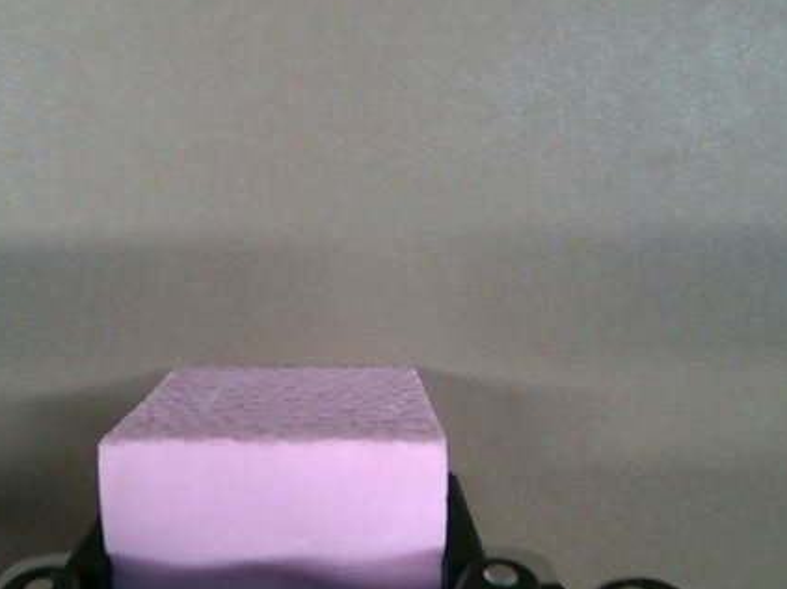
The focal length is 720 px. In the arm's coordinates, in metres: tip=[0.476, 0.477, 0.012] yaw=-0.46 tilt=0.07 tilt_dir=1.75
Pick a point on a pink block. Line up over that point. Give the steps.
Pink block: at (272, 497)
Where the gripper would land: (289, 502)
Gap right in the picture: about 0.001 m
Gap up in the picture: about 0.020 m
Picture right, in the arm's axes = (cos(yaw), sin(yaw)) = (cos(-0.46), sin(-0.46)) = (0.896, -0.444)
Picture up, in the arm's axes = (-sin(yaw), cos(yaw)) = (0.444, 0.896)
Move = gap right * picture right + gap up * picture up = 0.001 * (0.896, -0.444) + 0.020 * (0.444, 0.896) = (0.010, 0.017) m
Target = tip + move = (0.476, 0.477) + (0.010, 0.017) = (0.486, 0.494) m
Distance to move = sqrt(0.010^2 + 0.017^2) = 0.01972 m
Lined up before moving (within 0.02 m)? 0.01972 < 0.02, so yes
